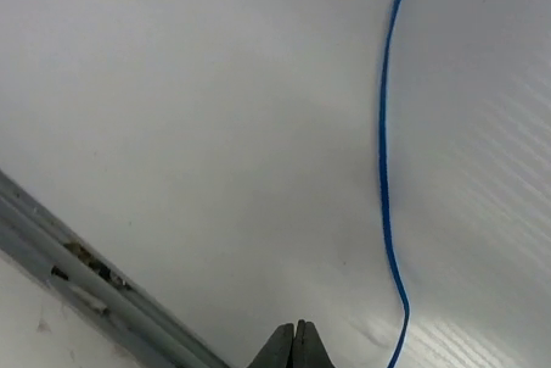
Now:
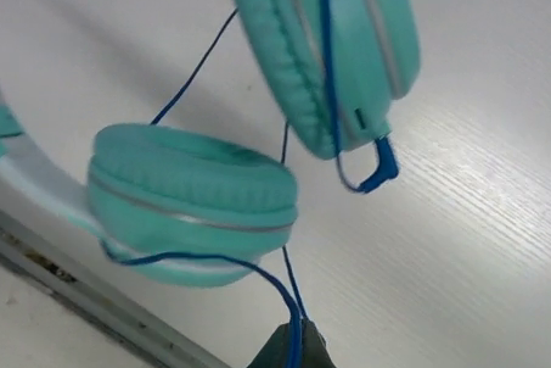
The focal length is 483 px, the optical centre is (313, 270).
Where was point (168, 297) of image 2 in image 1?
hidden
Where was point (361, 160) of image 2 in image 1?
out of view
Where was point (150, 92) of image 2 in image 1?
out of view
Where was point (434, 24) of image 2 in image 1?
out of view
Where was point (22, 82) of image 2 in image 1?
out of view
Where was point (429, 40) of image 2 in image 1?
out of view
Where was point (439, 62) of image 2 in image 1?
out of view
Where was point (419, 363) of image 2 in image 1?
out of view
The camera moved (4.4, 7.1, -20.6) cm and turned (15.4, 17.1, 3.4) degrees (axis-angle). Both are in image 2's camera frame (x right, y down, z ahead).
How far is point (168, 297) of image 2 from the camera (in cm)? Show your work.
Same point in image 1: hidden, so can't triangulate
Depth ≈ 38.2 cm
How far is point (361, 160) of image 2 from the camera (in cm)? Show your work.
Same point in image 1: out of view, so can't triangulate
Depth ≈ 37.7 cm
